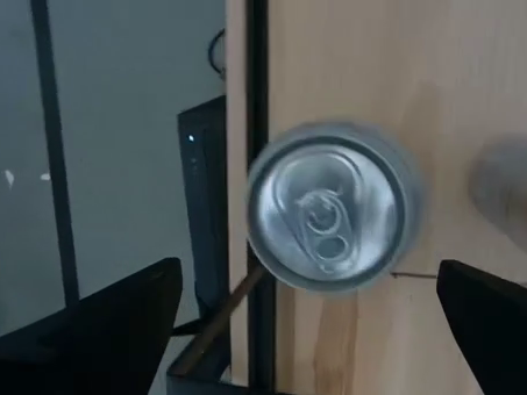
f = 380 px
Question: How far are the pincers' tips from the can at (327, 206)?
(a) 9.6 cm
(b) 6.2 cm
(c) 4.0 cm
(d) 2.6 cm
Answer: d

